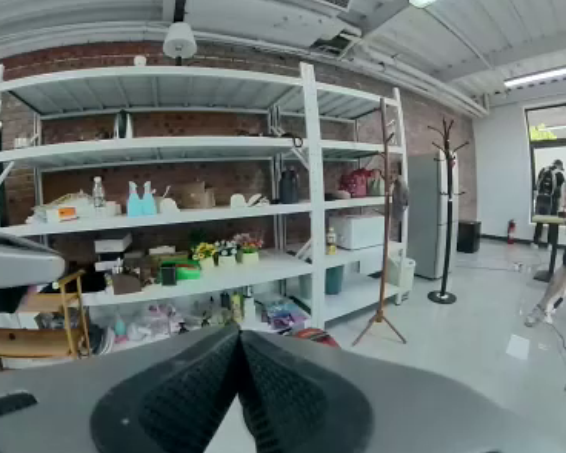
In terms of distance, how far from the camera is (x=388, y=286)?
7.159 ft

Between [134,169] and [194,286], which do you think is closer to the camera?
[194,286]

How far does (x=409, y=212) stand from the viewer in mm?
2842

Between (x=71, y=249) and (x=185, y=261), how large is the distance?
94.3 centimetres

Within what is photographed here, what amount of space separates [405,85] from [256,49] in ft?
6.773

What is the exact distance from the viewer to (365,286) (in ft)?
7.379

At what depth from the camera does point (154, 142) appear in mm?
1056

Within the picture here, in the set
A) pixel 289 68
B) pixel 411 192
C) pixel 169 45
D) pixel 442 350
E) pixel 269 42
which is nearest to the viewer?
pixel 169 45

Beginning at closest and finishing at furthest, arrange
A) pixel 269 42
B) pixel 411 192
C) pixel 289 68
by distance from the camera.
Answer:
pixel 269 42
pixel 289 68
pixel 411 192

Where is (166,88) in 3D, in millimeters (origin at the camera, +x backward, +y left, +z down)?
(-1270, 744, -926)

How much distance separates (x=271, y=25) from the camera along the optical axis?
1.594 m

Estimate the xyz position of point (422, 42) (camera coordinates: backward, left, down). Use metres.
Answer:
(-2.258, -1.805, -2.212)

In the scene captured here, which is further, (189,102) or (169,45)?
(189,102)

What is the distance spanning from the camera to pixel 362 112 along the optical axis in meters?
2.184

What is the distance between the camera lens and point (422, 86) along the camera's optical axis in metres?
2.756

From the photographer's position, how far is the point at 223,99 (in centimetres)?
161.4

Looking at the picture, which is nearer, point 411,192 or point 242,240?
point 242,240

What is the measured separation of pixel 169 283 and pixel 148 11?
2.284 meters

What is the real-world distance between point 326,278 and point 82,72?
2.283 metres

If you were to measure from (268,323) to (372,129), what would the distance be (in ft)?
7.939

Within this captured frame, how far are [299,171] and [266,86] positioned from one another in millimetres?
898

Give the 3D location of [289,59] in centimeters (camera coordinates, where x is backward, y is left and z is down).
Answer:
(-204.9, -12.0, -168.3)

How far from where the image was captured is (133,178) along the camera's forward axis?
5.105 ft
